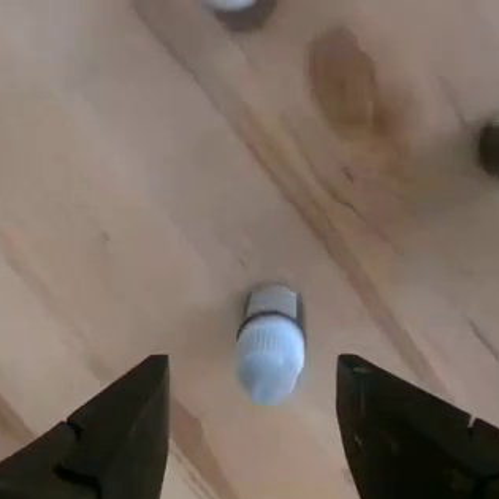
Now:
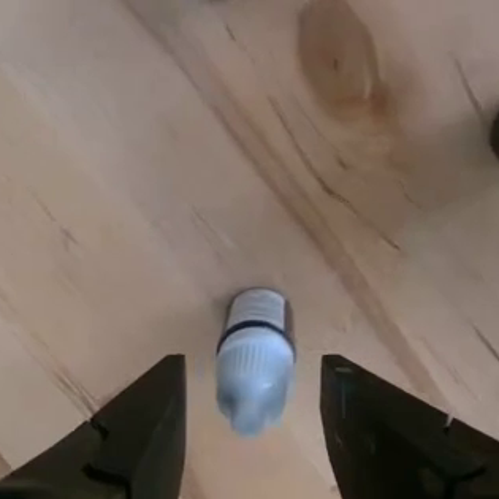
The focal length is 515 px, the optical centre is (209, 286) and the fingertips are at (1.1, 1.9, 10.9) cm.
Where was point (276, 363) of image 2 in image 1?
[288, 344]
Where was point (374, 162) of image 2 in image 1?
[375, 173]
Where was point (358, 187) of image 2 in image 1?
[361, 195]
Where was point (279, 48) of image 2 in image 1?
[293, 75]
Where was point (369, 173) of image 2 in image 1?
[371, 183]
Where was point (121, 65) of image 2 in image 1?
[153, 89]
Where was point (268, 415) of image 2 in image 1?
[282, 389]
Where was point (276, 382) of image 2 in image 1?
[288, 361]
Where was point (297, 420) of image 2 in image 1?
[309, 407]
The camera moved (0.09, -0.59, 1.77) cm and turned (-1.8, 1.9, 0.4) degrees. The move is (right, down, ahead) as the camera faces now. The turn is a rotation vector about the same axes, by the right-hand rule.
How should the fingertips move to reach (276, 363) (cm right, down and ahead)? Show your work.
Match in image 1: (288, 344)
Lens distortion: small
Without the rotation = (288, 344) rotated by (1.8, -1.9, -0.4) degrees = (271, 327)
Shift in y = 327 - 363 = -36 px
Pixels from centre = 327 - 286 = 41 px
Depth = (focal length * move down - pixels from centre * move ahead) / shift = (515 * (-0.59) - 41 * 1.77) / (-36) = (-303.85 - 72.57) / (-36) = -376.42 / (-36) = 10.5 cm
Right of the camera = (x - centre x) * depth / focal length = (276 - 209) * 10.5 / 515 = 1.4 cm
Down from the camera = (y - centre y) * depth / focal length = (363 - 286) * 10.5 / 515 = 1.6 cm
Offset = (right, down, depth) - fingertips = (1.4, 1.6, 10.5) - (1.1, 1.9, 10.9) = (0.3, -0.3, -0.4) cm
If I closed now, would that point be between the fingertips? yes
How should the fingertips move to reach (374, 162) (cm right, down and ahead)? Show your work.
Match in image 1: (375, 173)
Lens distortion: small
Without the rotation = (375, 173) rotated by (1.8, -1.9, -0.4) degrees = (357, 156)
Shift in x = 357 - 374 = -17 px
Pixels from centre = 357 - 209 = 148 px
Depth = (focal length * move right - pixels from centre * move ahead) / shift = (515 * 0.09 - 148 * 1.77) / (-17) = (46.35 - 261.96) / (-17) = -215.61 / (-17) = 12.7 cm
Right of the camera = (x - centre x) * depth / focal length = (374 - 209) * 12.7 / 515 = 4.1 cm
Down from the camera = (y - centre y) * depth / focal length = (162 - 286) * 12.7 / 515 = -3.1 cm
Offset = (right, down, depth) - fingertips = (4.1, -3.1, 12.7) - (1.1, 1.9, 10.9) = (3.0, -5.0, 1.8) cm
If I closed now, would that point be between the fingertips? no
